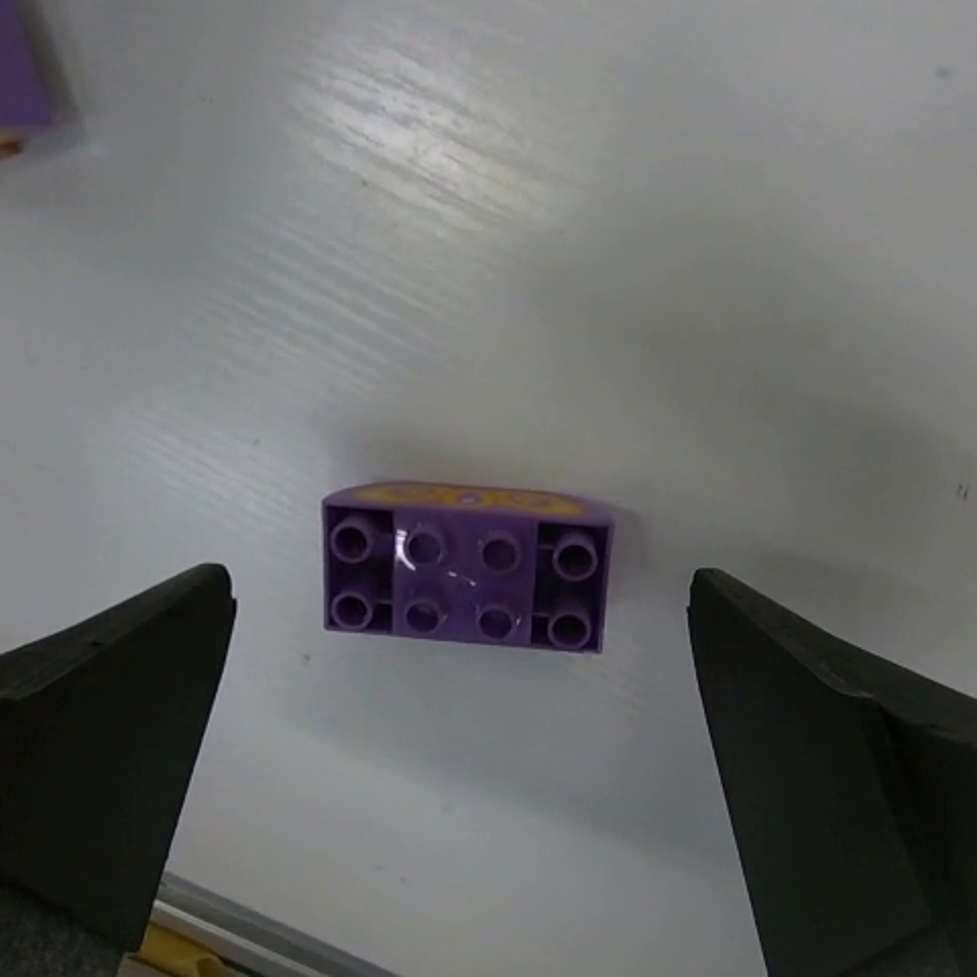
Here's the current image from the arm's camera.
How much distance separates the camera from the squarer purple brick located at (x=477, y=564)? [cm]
16.8 cm.
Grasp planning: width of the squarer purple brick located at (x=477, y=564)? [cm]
3.3 cm.
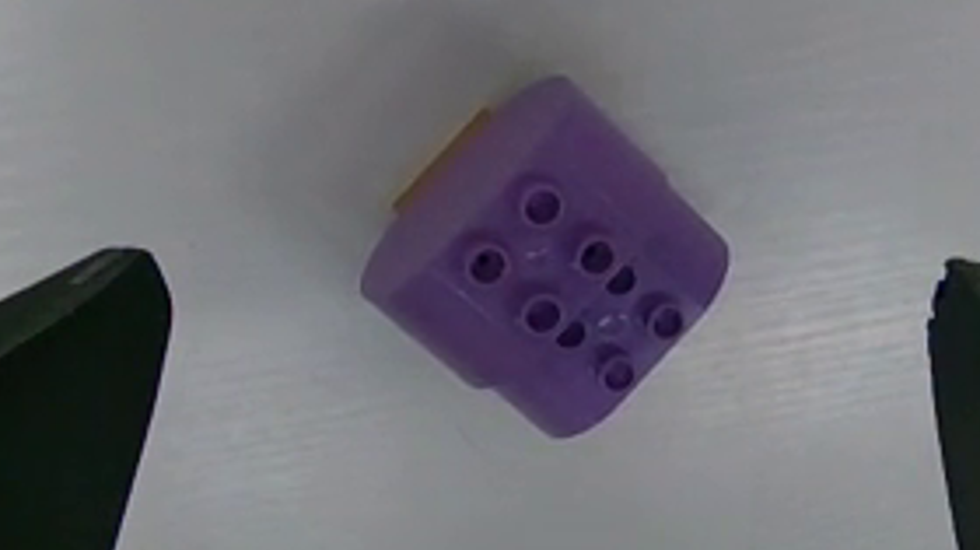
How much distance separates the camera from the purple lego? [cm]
27.7 cm.
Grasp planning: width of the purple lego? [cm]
6.6 cm.
